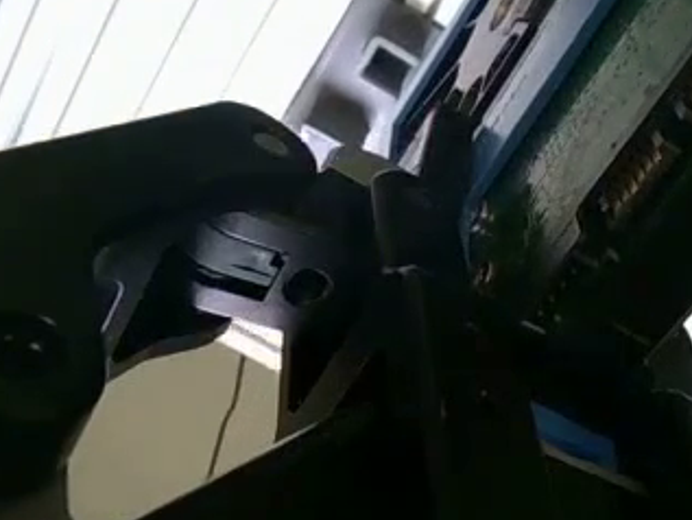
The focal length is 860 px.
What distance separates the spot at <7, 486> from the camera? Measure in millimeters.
68

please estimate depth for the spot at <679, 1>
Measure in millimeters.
96

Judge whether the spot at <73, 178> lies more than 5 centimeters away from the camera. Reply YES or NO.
YES

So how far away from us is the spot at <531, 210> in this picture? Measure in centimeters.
11.1

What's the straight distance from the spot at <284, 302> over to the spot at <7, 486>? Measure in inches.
1.7

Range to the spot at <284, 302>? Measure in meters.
0.107

